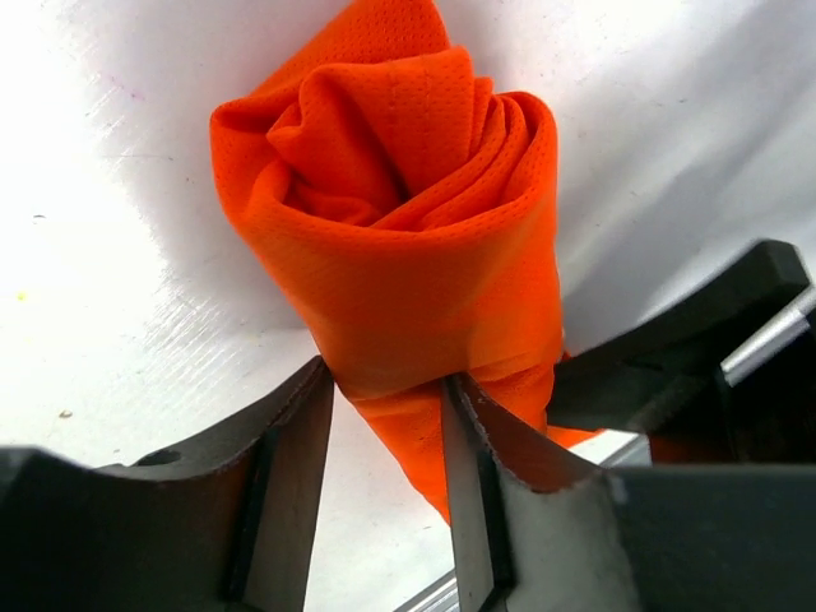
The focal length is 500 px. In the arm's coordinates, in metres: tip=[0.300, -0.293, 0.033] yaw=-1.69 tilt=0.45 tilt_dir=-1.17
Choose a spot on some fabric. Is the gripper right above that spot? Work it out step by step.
Fabric: pixel (386, 185)
Where the gripper would land: (386, 368)
Error right in the picture ≈ 0.000 m
Error up in the picture ≈ 0.060 m
Picture right, in the arm's axes = (cos(yaw), sin(yaw)) = (cos(-1.69), sin(-1.69)) = (-0.119, -0.993)
Picture up, in the arm's axes = (-sin(yaw), cos(yaw)) = (0.993, -0.119)
Move = error right × picture right + error up × picture up = 0.000 × (-0.119, -0.993) + 0.060 × (0.993, -0.119) = (0.060, -0.007) m
Target = tip + move = (0.300, -0.293) + (0.060, -0.007) = (0.360, -0.300) m
Distance to move = √(0.060² + (-0.007)²) = 0.060 m
Lined up (within 0.02 m)? 0.060 ≥ 0.02, so no
